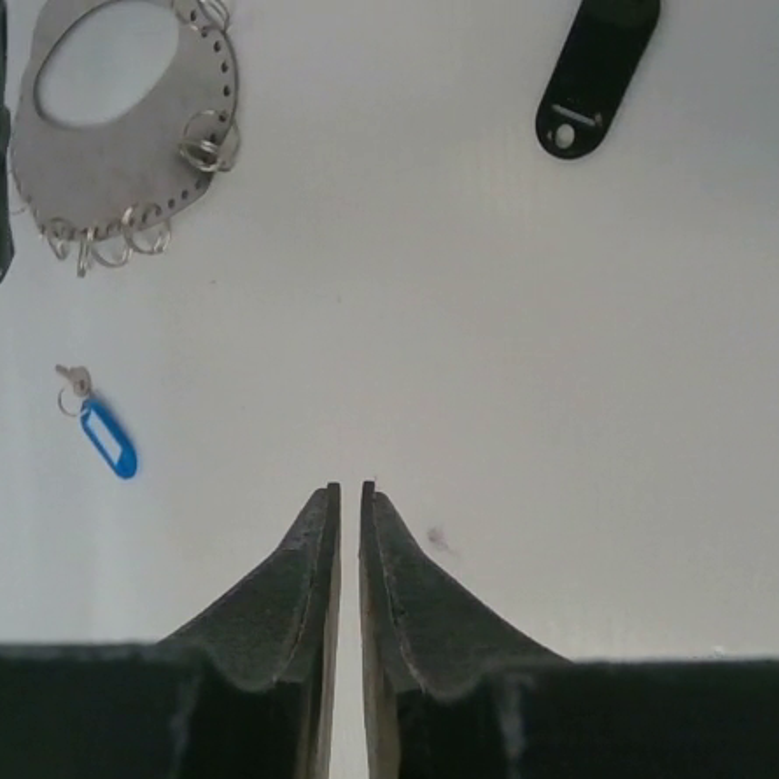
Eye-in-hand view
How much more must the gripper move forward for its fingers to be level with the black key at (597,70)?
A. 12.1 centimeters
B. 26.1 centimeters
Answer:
A
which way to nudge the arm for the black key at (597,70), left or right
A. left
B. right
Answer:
B
